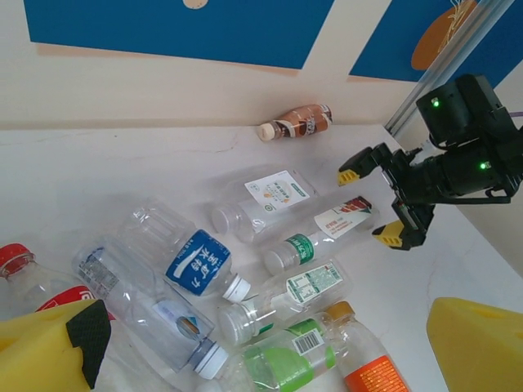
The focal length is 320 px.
Prompt: Ignore everything else; how wide is the brown bottle? No need to be exact. Reply in plain English.
Response: I'd put it at 6 cm.

Prompt: What's the range from the camera to the brown bottle? No need to be exact. Reply in plain English.
Response: 63 cm or so.

